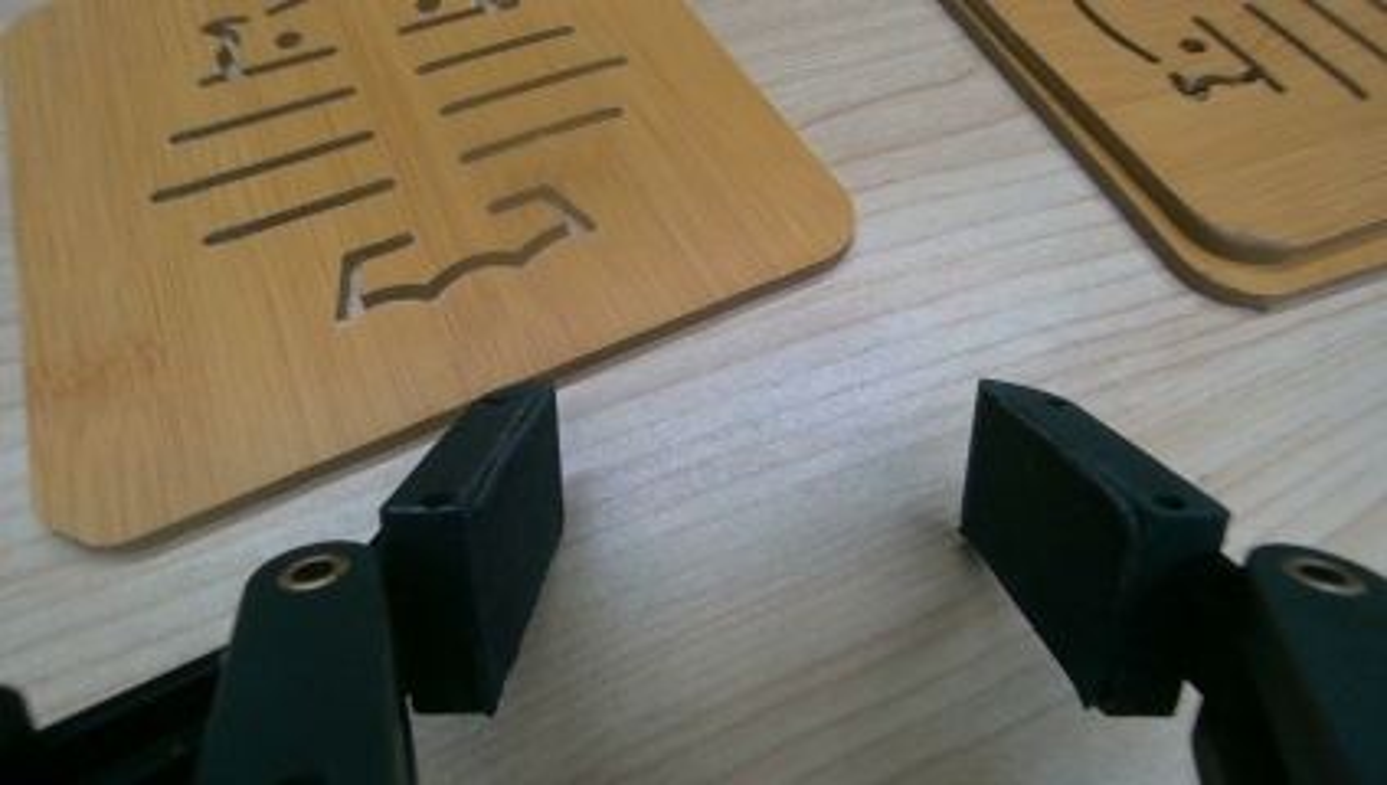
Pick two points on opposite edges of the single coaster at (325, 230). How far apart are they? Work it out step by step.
Actual span ≈ 14.8 cm
Edges: (20, 277), (855, 216)
Span in pixels = √((855 − 20)² + (277 − 216)²) = 837 px
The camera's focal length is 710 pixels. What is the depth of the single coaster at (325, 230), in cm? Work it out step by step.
Depth = focal length × actual span ÷ span in pixels = 710 × 14.8 ÷ 837 = 12.6 cm
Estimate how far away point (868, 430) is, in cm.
11.5
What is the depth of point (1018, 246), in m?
0.136
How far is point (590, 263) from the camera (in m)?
0.127
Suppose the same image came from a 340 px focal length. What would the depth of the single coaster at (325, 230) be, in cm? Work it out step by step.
Depth = focal length × actual span ÷ span in pixels = 340 × 14.8 ÷ 837 = 6.0 cm
